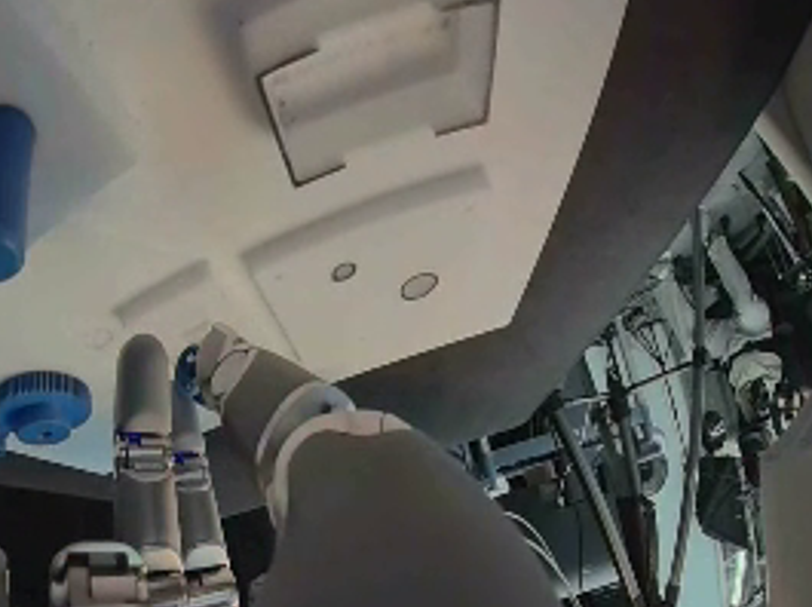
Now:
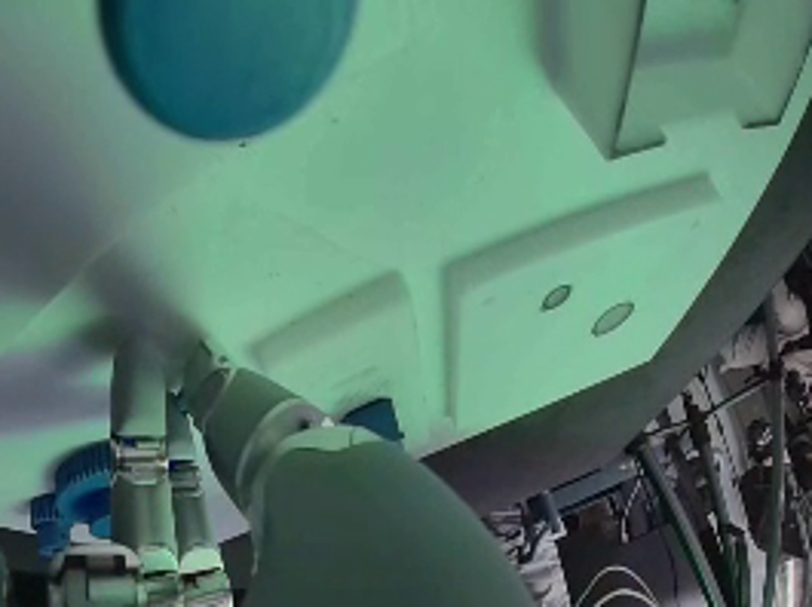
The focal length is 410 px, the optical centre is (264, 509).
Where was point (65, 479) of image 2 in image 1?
[1, 397]
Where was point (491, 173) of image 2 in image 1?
[254, 195]
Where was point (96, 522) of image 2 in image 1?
[22, 427]
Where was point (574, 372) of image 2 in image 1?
[414, 330]
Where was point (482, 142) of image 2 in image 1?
[238, 179]
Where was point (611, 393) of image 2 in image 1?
[481, 354]
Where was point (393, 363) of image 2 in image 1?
[220, 320]
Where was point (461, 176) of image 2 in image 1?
[230, 200]
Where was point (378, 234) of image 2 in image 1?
[181, 240]
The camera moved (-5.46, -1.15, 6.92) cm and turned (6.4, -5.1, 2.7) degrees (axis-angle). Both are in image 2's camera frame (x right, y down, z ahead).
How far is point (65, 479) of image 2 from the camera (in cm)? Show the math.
Same point in image 1: (1, 397)
Lens distortion: too large to triangulate
Depth: about 15.7 cm
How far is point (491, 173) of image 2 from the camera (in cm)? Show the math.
Same point in image 1: (254, 195)
Lens distortion: too large to triangulate
Depth: about 8.5 cm
